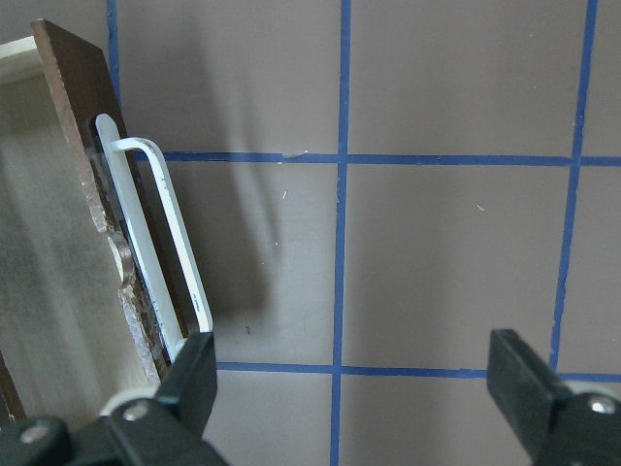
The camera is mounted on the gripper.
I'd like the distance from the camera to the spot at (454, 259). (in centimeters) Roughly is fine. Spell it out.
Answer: forty-nine centimetres
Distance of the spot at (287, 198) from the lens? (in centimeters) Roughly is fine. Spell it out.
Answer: forty-eight centimetres
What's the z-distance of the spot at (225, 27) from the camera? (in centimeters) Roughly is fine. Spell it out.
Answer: forty-six centimetres
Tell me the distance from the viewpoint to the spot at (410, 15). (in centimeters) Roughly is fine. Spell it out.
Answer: forty-five centimetres
